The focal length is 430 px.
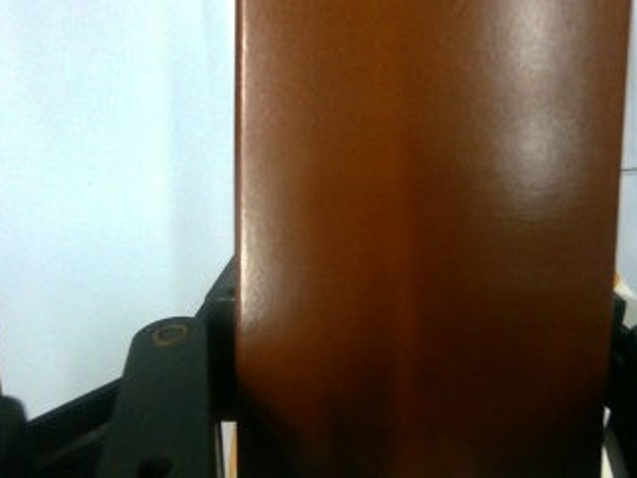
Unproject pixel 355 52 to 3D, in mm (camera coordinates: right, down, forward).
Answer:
(6, -28, 64)

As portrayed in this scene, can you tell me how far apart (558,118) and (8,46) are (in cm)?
27.0

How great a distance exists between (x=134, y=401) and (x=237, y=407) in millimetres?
19

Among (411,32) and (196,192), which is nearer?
(411,32)

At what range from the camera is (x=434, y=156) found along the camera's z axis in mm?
65

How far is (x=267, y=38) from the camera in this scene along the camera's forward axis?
6.5 centimetres

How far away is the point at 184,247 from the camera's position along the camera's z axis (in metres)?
0.236

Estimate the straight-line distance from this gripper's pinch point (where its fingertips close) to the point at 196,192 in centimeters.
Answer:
15.0

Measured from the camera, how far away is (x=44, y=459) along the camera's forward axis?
6.7cm

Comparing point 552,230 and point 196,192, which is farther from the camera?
point 196,192

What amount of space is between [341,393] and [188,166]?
7.38 inches

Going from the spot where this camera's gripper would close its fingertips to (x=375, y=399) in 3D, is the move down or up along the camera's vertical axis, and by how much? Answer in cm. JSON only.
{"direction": "down", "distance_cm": 2.0}

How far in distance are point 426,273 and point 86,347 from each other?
233 mm

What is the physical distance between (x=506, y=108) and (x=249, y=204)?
4.2cm

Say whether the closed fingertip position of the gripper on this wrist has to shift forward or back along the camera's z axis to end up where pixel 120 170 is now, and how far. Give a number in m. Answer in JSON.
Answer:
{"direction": "forward", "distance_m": 0.123}

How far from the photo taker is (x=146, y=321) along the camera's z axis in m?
0.241

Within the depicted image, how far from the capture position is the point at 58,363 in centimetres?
24.5

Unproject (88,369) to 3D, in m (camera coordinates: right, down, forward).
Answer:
(-0.125, 0.071, 0.245)

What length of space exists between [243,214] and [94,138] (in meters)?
0.201

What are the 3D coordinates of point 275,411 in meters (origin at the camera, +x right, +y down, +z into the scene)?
(-0.007, 0.029, 0.073)

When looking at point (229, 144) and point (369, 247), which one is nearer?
point (369, 247)

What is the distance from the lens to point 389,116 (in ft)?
0.213

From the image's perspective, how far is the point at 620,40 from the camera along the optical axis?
0.060 meters

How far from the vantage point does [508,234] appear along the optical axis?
6.6cm

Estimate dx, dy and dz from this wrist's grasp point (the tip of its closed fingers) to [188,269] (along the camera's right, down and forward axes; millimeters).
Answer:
(-86, 10, 126)
